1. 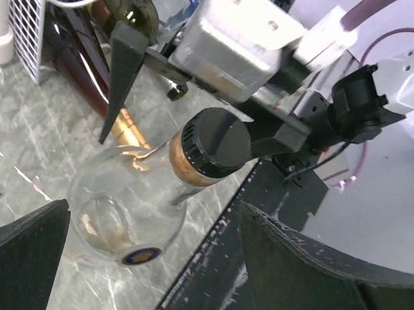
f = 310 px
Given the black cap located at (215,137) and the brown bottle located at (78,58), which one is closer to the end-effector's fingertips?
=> the black cap
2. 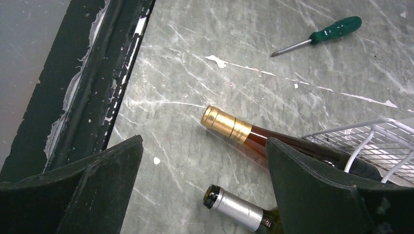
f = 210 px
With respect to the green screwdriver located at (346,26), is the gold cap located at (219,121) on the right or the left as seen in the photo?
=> left
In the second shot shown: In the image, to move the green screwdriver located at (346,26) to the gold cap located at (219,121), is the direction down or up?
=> down
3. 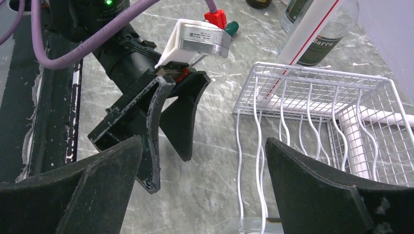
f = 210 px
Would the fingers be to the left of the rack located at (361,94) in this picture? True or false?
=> true
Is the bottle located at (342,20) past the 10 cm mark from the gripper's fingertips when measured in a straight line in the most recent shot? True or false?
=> true
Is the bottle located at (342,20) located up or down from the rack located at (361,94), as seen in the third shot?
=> up
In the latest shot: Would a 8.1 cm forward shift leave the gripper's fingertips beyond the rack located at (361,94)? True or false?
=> false
